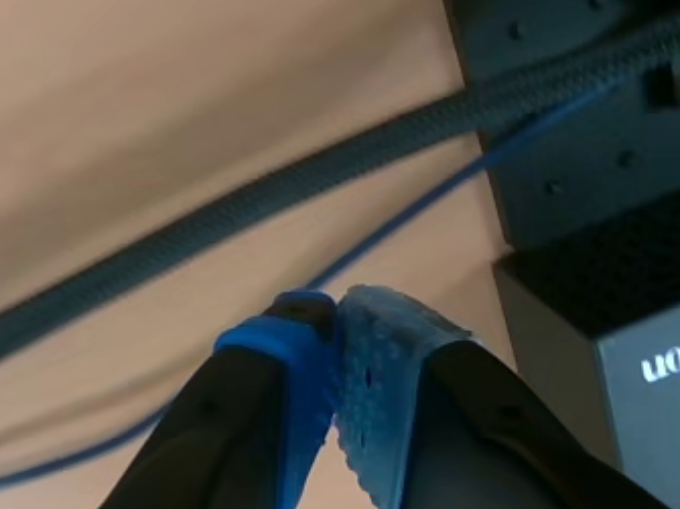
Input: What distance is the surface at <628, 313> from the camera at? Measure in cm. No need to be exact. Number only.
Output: 26
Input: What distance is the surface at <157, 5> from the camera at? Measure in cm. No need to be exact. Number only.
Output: 26
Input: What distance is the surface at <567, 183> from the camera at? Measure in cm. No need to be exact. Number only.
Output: 31
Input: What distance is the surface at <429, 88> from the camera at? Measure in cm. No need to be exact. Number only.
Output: 29
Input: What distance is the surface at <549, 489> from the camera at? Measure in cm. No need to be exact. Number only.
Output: 8
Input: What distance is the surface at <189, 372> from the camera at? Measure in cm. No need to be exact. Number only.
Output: 30
